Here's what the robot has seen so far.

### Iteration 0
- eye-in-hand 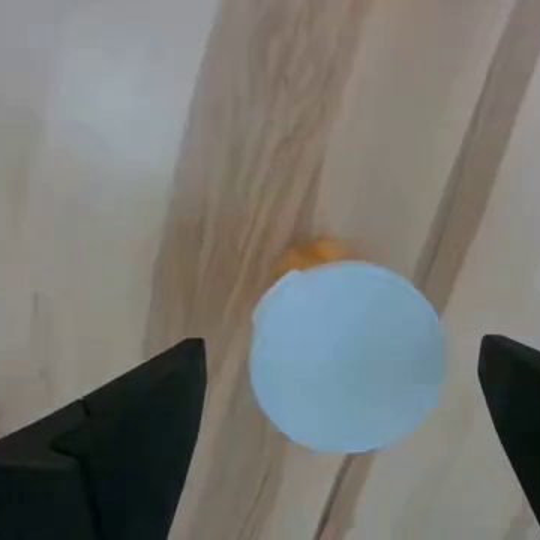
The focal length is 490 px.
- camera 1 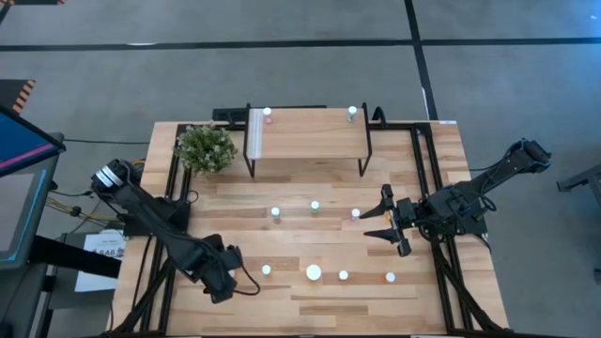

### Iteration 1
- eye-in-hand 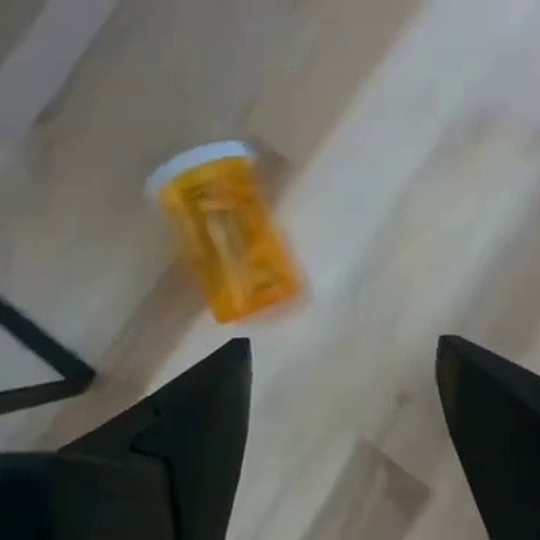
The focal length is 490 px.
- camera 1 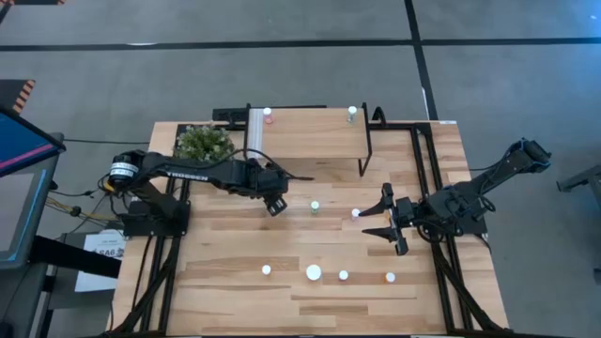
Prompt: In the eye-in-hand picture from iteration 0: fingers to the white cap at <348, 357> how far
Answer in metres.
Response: 0.005

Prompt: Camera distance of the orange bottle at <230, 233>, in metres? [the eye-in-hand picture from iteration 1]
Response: 0.219

